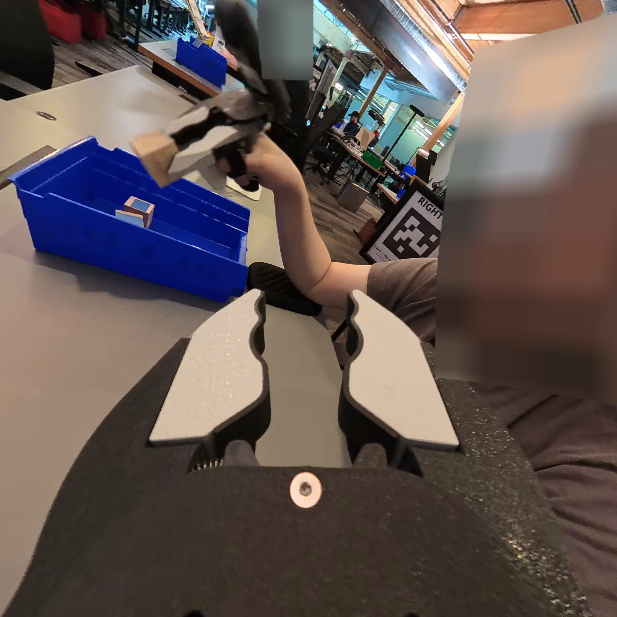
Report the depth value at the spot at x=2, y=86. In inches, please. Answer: 29.5 inches
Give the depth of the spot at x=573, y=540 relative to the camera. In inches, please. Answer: 9.1 inches
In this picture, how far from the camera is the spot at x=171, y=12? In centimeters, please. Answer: 449.6 centimeters
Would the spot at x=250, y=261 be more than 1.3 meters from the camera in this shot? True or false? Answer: false
